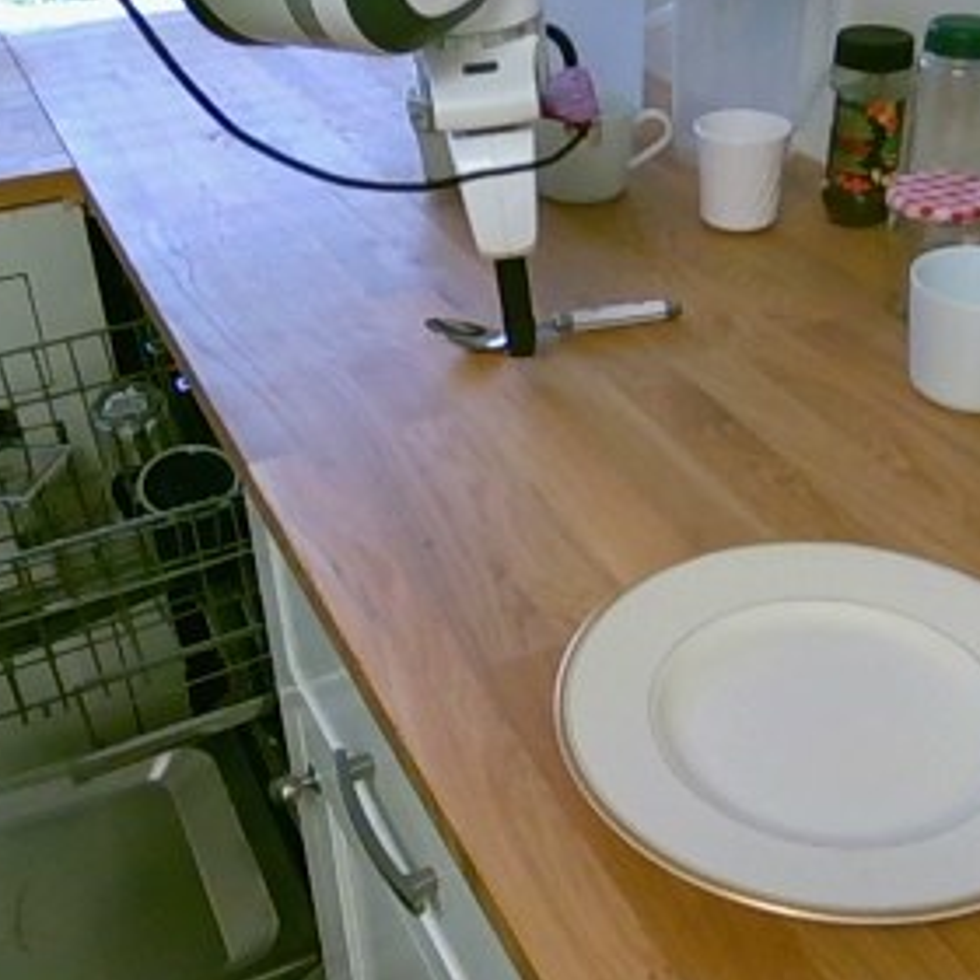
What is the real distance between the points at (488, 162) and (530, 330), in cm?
14.4
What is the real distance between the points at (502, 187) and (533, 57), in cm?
8.4
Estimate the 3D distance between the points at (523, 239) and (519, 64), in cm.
10.4
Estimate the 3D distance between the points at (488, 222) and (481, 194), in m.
0.02
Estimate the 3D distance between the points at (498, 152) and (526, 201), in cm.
3.3
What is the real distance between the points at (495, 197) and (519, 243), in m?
0.03
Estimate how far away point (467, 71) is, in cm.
80.9
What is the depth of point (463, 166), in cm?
80.2
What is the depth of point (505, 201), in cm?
81.1
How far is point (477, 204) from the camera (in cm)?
81.0
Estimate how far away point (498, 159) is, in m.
0.80
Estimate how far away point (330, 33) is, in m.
0.74
